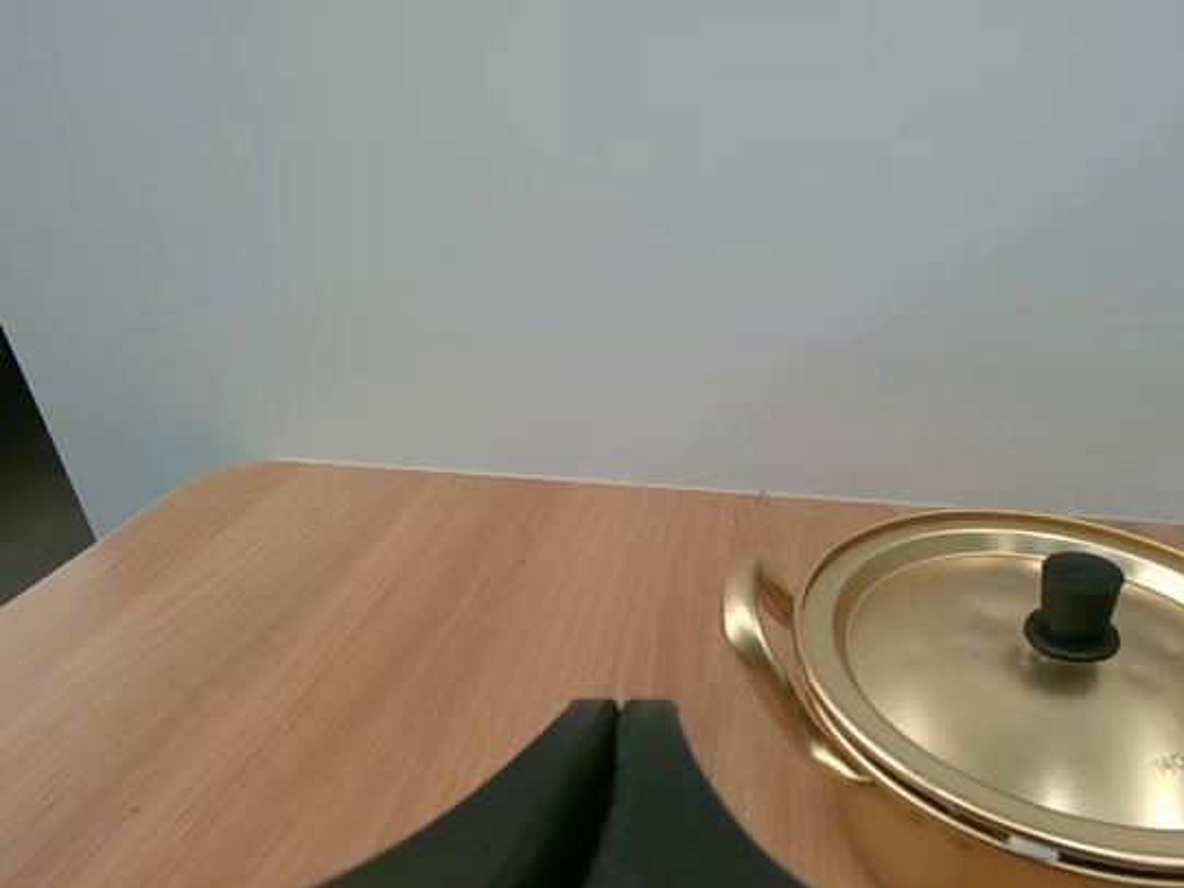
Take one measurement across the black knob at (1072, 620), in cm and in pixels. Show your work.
True size ≈ 3.3 cm
Edge pixels: (1070, 661), (1077, 552)
Size in the image = sqrt((1077 - 1070)^2 + (661 - 552)^2) = 109 px
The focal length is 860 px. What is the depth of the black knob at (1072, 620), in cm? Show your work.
Distance from the camera = focal length * true size / size in the image = 860 * 3.3 / 109 = 26.0 cm
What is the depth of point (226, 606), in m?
0.39
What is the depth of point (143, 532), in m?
0.44
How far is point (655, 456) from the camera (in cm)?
50.5
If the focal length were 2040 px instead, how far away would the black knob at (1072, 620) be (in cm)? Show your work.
Distance from the camera = focal length * true size / size in the image = 2040 * 3.3 / 109 = 61.8 cm
